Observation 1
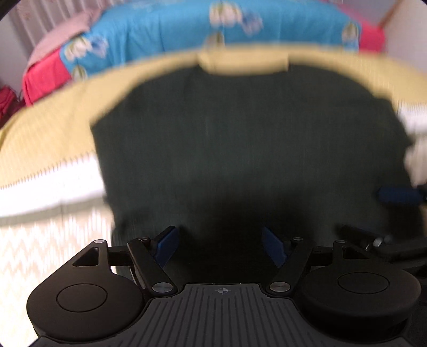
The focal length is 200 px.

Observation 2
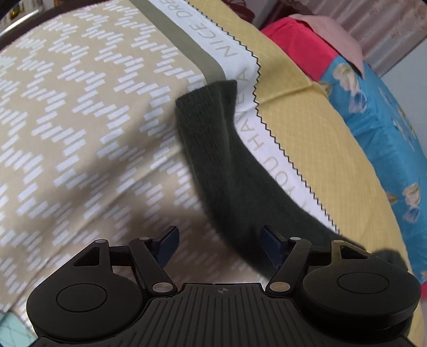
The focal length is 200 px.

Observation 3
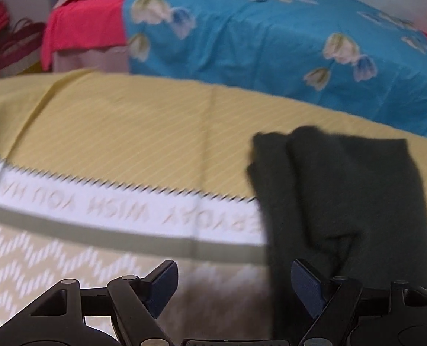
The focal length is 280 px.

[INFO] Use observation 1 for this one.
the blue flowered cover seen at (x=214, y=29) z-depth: 56.8 centimeters
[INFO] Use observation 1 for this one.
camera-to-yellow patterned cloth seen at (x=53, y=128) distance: 22.5 centimeters
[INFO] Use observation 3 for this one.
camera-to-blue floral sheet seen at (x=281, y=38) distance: 71.5 centimeters
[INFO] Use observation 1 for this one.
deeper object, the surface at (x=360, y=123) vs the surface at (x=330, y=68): the surface at (x=330, y=68)
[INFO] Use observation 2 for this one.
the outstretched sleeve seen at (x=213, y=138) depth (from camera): 16.8 centimeters
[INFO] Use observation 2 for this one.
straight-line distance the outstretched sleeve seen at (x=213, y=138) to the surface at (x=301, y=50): 71.1 centimeters
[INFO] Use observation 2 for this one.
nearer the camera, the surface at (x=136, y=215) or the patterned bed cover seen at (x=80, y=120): the patterned bed cover seen at (x=80, y=120)
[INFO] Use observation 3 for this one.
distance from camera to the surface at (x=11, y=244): 24.6 centimeters
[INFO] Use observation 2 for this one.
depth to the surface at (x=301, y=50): 60.4 centimeters
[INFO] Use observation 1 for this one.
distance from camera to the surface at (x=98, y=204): 18.8 centimeters
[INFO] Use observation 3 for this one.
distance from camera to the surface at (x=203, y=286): 25.7 centimeters
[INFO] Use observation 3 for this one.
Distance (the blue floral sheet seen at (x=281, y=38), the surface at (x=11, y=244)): 77.8 centimeters
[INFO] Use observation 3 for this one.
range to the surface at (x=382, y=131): 42.3 centimeters
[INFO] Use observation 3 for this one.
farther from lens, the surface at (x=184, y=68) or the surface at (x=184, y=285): the surface at (x=184, y=68)
